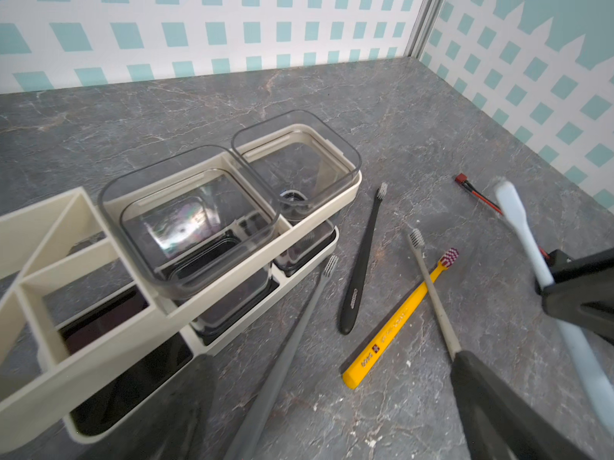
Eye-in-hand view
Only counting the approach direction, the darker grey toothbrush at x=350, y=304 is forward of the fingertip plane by 12.0 cm.
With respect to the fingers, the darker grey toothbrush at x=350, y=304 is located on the right.
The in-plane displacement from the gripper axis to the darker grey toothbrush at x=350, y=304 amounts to 1.7 cm to the right and 8.3 cm down.
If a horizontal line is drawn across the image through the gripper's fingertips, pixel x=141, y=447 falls below it.
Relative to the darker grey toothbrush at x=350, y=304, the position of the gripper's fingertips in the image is lower.
